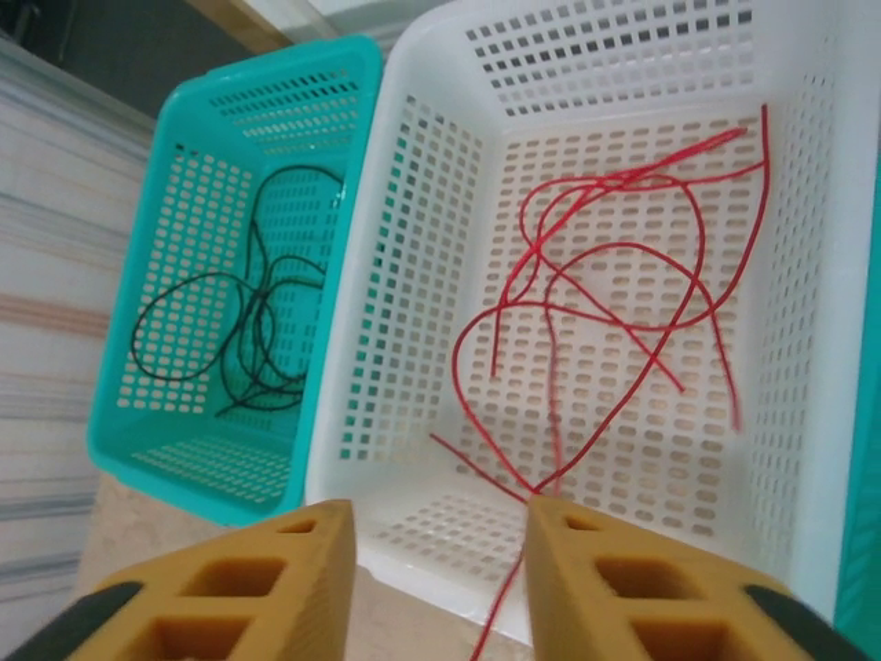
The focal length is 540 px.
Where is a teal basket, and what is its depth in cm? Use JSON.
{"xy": [285, 113], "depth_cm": 48.7}
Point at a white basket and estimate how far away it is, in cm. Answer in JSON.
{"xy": [505, 97], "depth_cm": 39.6}
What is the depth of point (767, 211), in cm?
31.2
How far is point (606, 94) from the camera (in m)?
0.367
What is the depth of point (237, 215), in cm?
55.7
